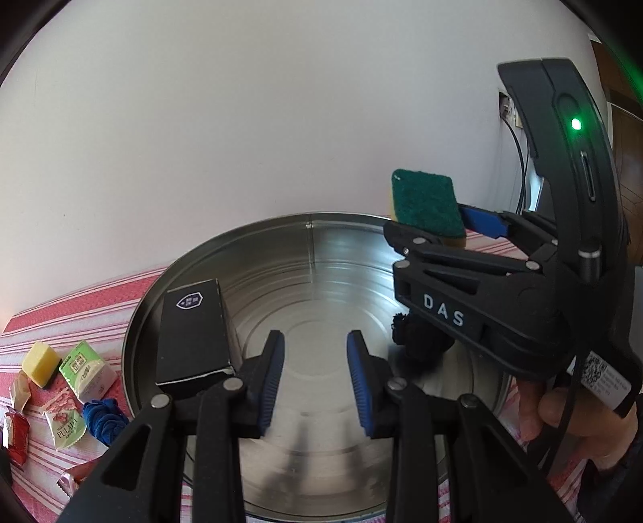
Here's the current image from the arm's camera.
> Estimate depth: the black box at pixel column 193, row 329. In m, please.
0.143 meters.
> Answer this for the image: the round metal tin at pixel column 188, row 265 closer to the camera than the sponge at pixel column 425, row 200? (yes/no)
No.
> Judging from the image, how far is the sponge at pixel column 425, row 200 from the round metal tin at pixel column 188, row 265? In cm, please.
21.4 centimeters.
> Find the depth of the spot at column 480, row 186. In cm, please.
46.0 centimeters.
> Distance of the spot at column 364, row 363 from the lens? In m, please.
0.090 meters.
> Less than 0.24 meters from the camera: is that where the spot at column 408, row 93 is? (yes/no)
No.
